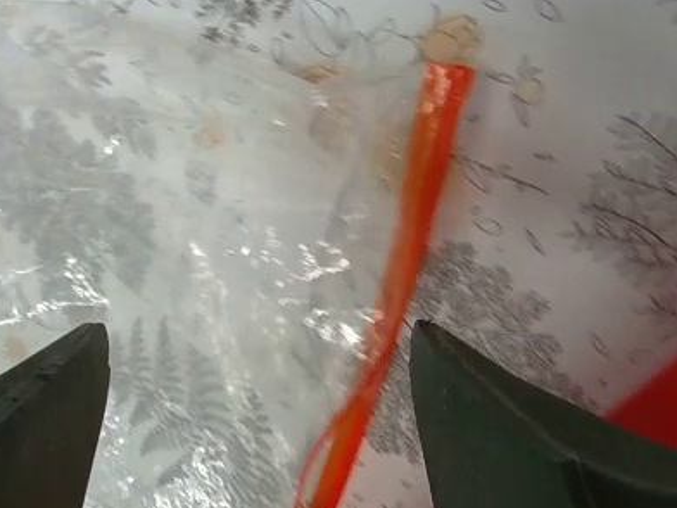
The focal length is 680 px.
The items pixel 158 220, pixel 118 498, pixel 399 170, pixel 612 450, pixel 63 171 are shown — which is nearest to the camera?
pixel 612 450

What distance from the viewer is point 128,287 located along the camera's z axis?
321 mm

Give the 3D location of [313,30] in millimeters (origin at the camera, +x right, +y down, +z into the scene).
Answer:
(-9, -80, 243)

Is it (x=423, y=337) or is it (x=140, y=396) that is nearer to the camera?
(x=423, y=337)

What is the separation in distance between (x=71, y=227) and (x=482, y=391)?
0.280 meters

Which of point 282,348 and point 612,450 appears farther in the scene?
point 282,348

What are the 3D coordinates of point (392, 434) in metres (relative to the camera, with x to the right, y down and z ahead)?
(0.020, 0.068, 0.261)

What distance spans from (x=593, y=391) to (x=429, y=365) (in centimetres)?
10.7

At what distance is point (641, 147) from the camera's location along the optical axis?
20.0cm

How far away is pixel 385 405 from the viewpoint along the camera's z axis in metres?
0.260

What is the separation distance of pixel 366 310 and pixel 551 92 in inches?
3.88

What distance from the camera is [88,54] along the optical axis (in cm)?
30.4

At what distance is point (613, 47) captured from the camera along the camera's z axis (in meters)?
0.198

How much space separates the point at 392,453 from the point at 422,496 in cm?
1.9

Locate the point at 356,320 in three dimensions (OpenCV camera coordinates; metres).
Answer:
(0.006, 0.025, 0.259)

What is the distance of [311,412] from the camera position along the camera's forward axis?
0.279 metres

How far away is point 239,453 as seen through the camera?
11.99 inches

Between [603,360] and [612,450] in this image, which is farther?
[603,360]

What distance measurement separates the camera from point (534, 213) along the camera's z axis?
0.218 metres

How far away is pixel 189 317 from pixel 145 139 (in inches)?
3.24

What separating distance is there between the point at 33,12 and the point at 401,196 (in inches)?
8.36

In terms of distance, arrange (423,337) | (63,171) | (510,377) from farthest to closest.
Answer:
(63,171), (423,337), (510,377)

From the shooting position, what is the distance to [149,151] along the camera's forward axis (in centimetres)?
29.6
